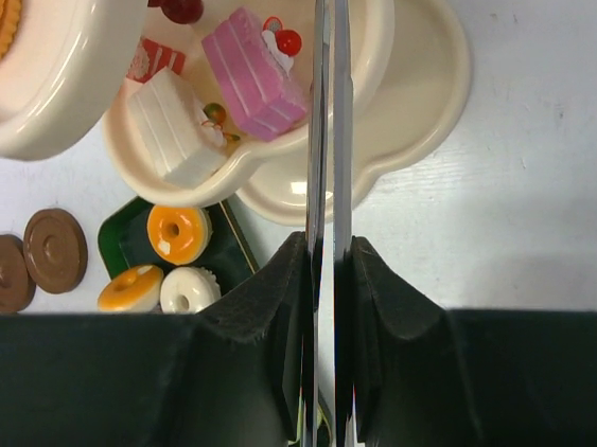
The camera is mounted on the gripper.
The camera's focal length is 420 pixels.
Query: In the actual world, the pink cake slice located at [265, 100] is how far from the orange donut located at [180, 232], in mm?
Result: Roughly 253 mm.
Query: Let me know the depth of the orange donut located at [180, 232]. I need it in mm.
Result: I'd say 411 mm.
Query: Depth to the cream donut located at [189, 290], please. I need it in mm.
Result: The camera is 409 mm from the cream donut located at [189, 290].
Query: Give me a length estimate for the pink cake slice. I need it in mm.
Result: My estimate is 69 mm.
